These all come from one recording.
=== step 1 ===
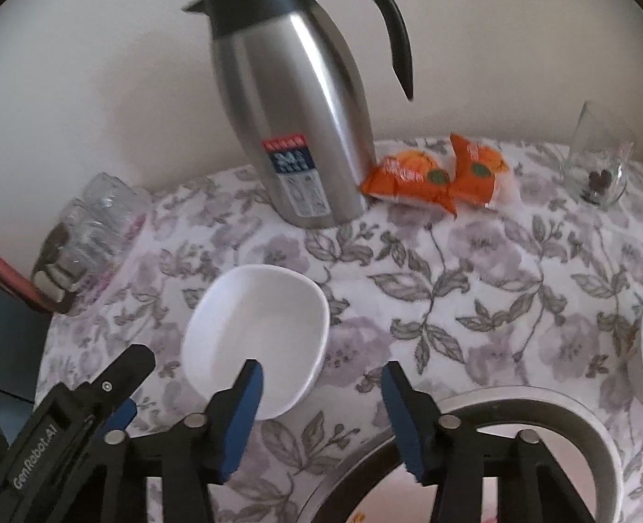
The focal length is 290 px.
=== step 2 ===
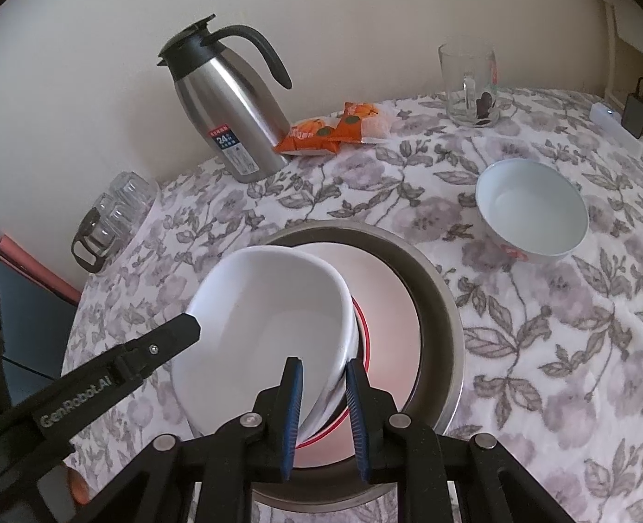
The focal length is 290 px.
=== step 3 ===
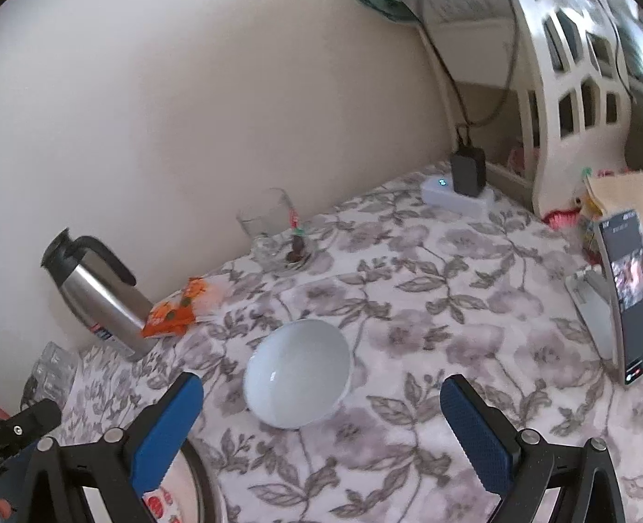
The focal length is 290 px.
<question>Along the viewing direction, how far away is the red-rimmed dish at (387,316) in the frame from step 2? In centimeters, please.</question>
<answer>19.2 cm</answer>
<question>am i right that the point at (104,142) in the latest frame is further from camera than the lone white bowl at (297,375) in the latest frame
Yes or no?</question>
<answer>Yes</answer>
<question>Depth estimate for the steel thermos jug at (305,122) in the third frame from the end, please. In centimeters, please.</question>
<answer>20.7 cm</answer>
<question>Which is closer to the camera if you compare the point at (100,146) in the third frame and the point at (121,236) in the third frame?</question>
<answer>The point at (100,146) in the third frame</answer>
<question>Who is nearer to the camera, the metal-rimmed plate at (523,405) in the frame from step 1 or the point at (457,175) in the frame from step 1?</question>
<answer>The metal-rimmed plate at (523,405) in the frame from step 1</answer>
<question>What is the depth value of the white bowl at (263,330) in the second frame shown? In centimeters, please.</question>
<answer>16.9 cm</answer>
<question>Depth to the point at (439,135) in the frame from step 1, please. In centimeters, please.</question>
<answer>37.1 cm</answer>
